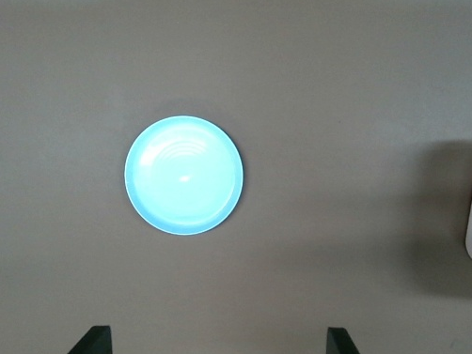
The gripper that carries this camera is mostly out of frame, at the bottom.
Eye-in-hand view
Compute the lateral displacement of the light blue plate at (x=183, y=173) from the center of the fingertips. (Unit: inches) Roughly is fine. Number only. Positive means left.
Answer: 3
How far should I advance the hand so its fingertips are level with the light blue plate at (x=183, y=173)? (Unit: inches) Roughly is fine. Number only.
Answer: 17
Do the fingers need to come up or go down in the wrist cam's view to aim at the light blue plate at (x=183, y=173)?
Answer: up
